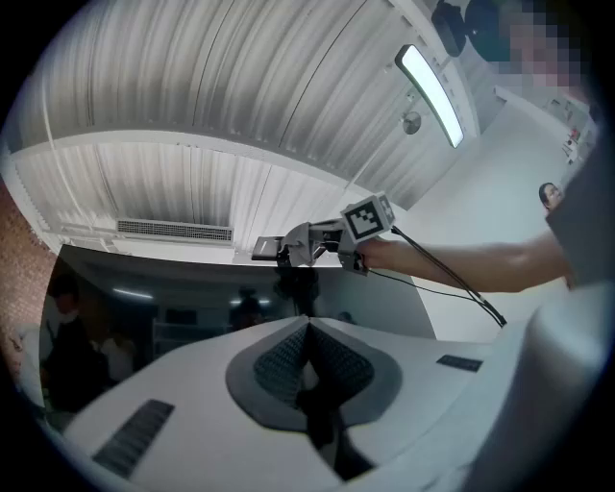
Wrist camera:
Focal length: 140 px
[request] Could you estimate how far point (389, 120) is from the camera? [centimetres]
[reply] About 109.9 centimetres.
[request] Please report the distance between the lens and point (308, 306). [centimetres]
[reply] About 33.6 centimetres.
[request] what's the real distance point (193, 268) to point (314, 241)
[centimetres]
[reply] About 26.8 centimetres.
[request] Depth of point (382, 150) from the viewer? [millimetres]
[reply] About 1427 millimetres.
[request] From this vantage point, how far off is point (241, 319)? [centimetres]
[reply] About 24.6 centimetres.
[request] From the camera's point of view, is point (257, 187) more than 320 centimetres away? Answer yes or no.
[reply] No.
